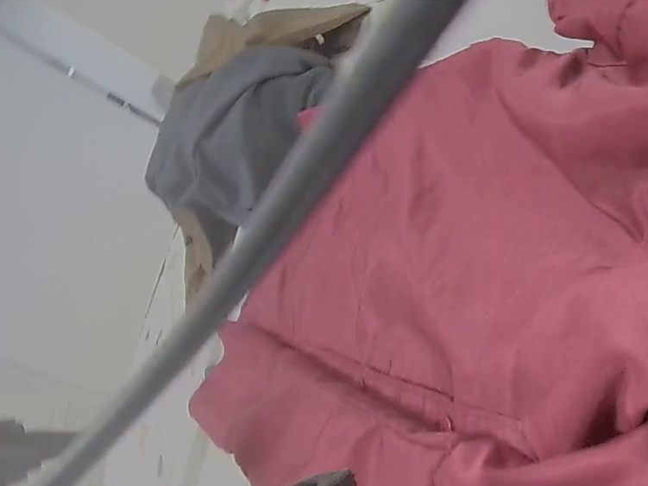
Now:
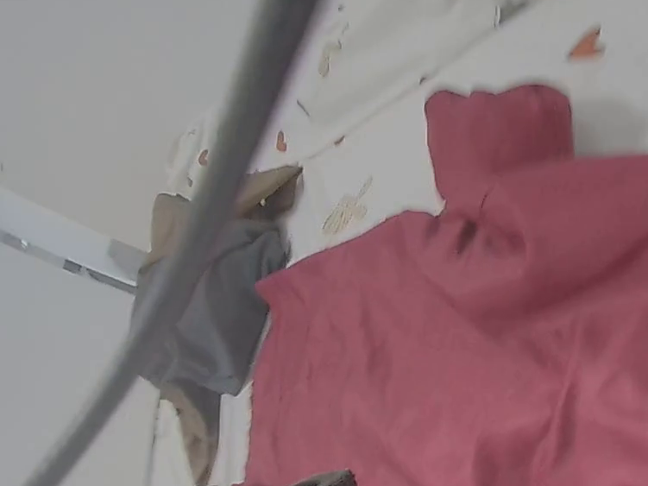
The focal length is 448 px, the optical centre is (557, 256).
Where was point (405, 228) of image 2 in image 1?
[493, 55]
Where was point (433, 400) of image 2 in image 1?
[486, 253]
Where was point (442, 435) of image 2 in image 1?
[489, 295]
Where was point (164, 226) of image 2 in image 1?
[212, 45]
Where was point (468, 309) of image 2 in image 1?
[562, 144]
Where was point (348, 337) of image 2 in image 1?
[392, 175]
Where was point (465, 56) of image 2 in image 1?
out of view
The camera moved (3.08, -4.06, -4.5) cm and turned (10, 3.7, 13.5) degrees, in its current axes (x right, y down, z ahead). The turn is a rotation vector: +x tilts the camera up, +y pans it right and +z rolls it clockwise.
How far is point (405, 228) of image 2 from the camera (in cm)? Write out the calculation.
In image 1: (493, 55)
Lens distortion: too large to triangulate
Estimated depth ≈ 31.5 cm
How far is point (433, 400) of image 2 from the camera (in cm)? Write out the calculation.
In image 1: (486, 253)
Lens distortion: too large to triangulate
Estimated depth ≈ 25.8 cm
